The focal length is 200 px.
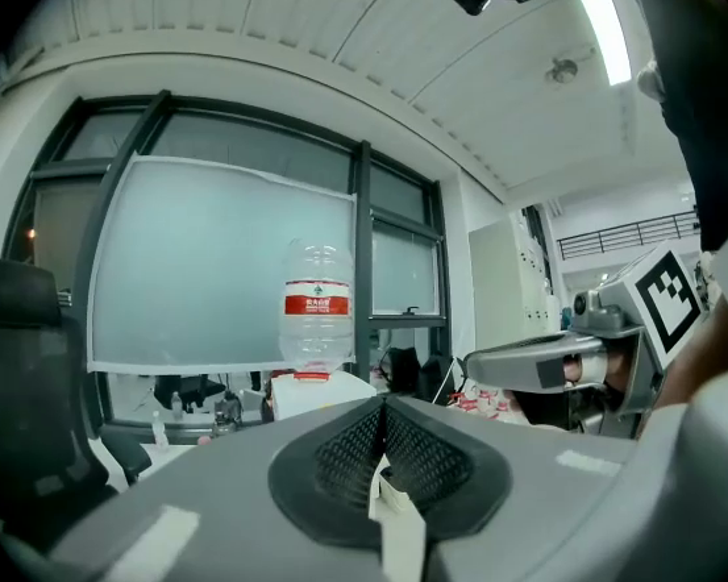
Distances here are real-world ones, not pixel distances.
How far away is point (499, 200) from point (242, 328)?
10.219 feet

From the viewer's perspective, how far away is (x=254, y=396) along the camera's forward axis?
1.081m

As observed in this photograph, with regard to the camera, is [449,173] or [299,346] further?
[449,173]

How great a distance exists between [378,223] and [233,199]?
3.279ft

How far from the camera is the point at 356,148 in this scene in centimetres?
153.2

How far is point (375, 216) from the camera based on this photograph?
1437 millimetres

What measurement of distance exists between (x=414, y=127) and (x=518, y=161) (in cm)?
140.8

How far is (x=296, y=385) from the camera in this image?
0.529 metres

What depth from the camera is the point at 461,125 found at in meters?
1.479

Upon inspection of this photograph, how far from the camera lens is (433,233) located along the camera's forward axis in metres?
1.741

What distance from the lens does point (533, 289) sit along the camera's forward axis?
1294 mm

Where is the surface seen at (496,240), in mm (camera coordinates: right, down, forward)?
(1044, -419, 1368)

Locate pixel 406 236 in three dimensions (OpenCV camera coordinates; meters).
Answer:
(0.362, -0.480, 1.684)

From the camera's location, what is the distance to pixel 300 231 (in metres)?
1.236

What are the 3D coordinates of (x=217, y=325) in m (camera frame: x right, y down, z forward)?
(-0.787, 0.176, 0.941)

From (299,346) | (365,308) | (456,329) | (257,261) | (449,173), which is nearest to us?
(299,346)

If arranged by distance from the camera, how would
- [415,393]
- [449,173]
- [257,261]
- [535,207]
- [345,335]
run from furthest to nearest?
[535,207], [449,173], [415,393], [257,261], [345,335]

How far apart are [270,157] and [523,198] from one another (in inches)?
115.74

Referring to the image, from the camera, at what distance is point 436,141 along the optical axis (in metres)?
1.548

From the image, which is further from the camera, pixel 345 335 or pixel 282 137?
pixel 282 137

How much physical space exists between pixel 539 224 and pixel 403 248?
6.423 m

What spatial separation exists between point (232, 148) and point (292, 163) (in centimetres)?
44.5

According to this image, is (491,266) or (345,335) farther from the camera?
(491,266)
